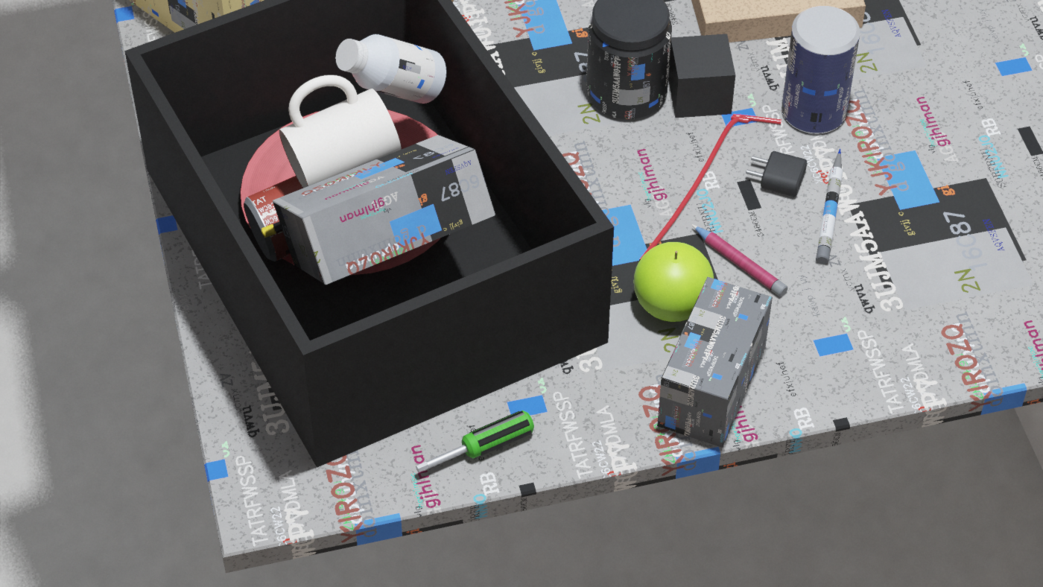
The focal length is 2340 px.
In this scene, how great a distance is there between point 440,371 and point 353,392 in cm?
8.8

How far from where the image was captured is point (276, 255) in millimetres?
2186

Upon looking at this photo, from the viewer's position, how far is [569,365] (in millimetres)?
2171

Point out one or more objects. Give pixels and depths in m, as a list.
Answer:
- box (714,361): 2.080 m
- jar (628,56): 2.283 m

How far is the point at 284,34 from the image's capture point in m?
2.256

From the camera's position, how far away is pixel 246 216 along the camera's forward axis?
221.8 cm

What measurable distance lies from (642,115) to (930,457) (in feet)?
2.907

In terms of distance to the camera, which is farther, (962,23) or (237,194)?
(962,23)

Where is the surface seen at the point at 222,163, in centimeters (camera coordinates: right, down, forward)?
(-29.7, -12.9, 231.9)

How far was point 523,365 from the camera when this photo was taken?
2144mm

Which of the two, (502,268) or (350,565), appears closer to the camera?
(502,268)

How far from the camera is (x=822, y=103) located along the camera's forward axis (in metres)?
2.308

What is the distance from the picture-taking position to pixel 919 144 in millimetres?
2340

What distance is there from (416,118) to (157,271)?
0.963m

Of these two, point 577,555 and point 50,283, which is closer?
point 577,555

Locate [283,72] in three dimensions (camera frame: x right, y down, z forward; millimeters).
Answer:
(-234, -217, 2294)

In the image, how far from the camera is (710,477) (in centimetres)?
301.5

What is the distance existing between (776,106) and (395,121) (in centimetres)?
38.7
